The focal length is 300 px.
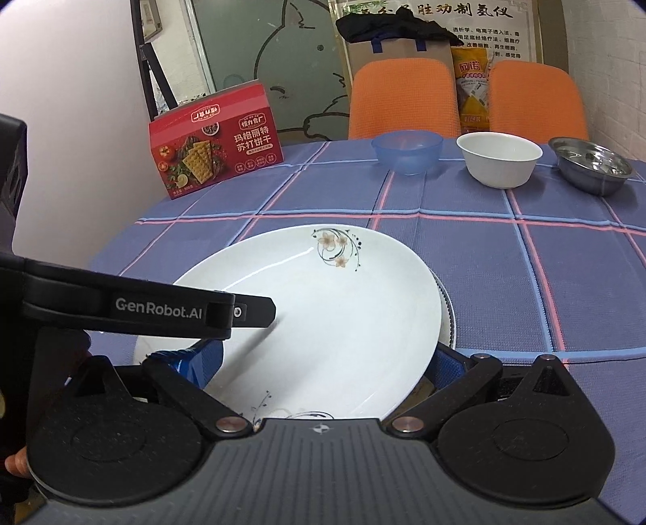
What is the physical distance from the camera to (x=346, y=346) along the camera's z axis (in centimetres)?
14.5

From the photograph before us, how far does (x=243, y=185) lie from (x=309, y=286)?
13.43 inches

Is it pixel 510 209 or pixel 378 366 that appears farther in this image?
pixel 510 209

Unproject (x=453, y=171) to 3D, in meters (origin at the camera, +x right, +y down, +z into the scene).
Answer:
(0.173, -0.124, 0.363)

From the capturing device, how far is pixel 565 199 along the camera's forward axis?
267mm

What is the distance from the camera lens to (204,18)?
1.19 meters

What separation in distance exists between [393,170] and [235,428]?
0.38 metres

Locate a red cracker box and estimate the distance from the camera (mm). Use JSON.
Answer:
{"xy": [214, 150], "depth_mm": 472}

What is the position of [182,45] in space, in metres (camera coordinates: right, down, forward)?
(-0.875, -1.350, 1.341)

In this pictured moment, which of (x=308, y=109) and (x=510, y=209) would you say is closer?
(x=510, y=209)

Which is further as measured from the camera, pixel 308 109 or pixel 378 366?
pixel 308 109

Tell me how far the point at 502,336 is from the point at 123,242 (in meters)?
0.51

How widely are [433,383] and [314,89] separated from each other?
61.52 inches

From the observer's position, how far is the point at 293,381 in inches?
5.32

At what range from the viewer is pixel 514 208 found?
10.83 inches

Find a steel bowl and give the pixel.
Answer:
(592,168)

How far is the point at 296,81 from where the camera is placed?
1351mm

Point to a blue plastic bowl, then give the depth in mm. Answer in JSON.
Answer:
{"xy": [406, 152], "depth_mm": 340}

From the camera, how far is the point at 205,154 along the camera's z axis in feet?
1.54

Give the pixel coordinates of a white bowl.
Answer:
(501, 158)

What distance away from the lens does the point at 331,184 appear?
39.4 cm
